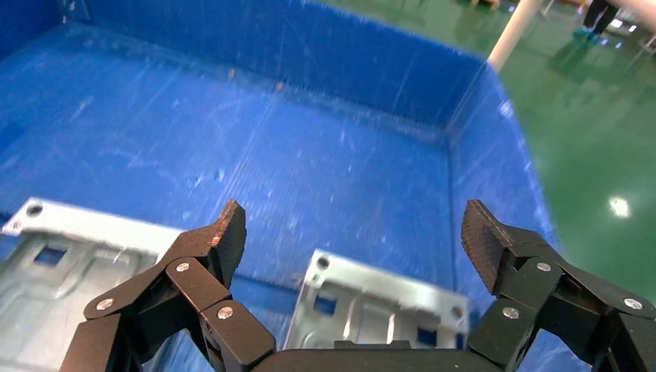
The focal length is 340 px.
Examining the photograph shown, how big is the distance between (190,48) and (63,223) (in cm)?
18.9

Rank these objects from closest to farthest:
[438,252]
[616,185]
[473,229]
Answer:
[473,229] < [438,252] < [616,185]

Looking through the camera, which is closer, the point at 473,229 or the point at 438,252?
the point at 473,229

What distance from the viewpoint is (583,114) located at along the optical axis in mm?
425

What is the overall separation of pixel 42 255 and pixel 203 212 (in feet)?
0.276

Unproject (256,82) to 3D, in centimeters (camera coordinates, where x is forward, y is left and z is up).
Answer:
(29.5, 6.5, 9.4)

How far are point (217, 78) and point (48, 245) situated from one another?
17.3 cm

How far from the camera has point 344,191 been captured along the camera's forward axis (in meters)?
0.246

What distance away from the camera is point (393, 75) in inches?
11.25

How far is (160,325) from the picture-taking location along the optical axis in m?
0.095

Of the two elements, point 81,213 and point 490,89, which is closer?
point 81,213

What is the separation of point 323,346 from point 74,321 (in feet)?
0.409

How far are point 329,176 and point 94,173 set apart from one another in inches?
6.08

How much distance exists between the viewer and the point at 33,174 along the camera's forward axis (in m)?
0.204

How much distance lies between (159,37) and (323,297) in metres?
0.262

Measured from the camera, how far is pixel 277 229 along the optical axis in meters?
0.217

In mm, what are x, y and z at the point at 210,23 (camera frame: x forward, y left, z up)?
(277, 100, 137)

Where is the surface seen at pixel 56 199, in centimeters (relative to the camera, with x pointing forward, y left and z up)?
(19.8, 16.2, -0.6)

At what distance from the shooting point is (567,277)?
0.324 ft

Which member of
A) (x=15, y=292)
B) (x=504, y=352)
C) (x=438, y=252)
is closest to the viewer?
(x=504, y=352)

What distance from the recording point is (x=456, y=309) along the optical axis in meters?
0.192

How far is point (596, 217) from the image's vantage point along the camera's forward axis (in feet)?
1.008

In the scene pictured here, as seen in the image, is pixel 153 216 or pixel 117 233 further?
pixel 153 216
